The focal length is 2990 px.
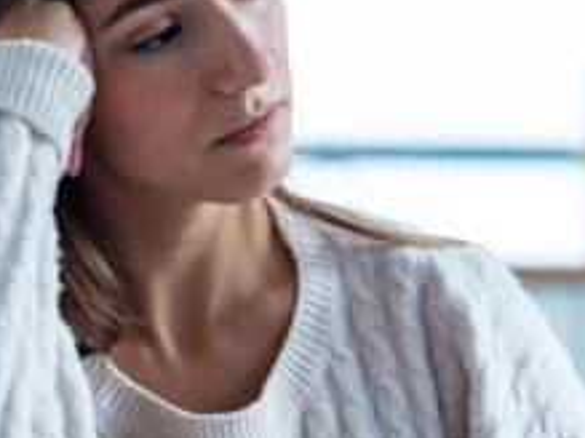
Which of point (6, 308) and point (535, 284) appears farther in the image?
point (535, 284)

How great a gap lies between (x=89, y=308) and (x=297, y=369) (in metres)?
0.15

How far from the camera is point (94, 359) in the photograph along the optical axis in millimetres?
2039

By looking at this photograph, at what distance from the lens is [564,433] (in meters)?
2.02

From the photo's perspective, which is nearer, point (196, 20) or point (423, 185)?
point (196, 20)

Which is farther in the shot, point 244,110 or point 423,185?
point 423,185

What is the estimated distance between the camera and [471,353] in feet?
6.67

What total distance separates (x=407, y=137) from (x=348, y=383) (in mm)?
2259

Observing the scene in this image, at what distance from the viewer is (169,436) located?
2013 millimetres

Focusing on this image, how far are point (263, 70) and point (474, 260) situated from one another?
265 millimetres

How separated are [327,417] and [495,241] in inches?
88.9

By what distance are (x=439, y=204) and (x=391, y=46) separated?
0.80ft

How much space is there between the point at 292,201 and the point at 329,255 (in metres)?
0.06

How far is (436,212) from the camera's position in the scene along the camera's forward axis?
4323mm

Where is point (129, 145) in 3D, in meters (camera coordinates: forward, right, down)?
(1.99, -0.11, -0.05)

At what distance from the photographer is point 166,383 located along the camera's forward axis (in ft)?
6.76

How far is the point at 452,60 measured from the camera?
4283 mm

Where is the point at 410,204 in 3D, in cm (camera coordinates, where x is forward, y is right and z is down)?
(433, 17, -2)

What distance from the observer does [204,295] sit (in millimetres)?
2102

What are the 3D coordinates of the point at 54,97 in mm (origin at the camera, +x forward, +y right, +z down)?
(1887, -150, -77)

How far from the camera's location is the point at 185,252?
209 centimetres
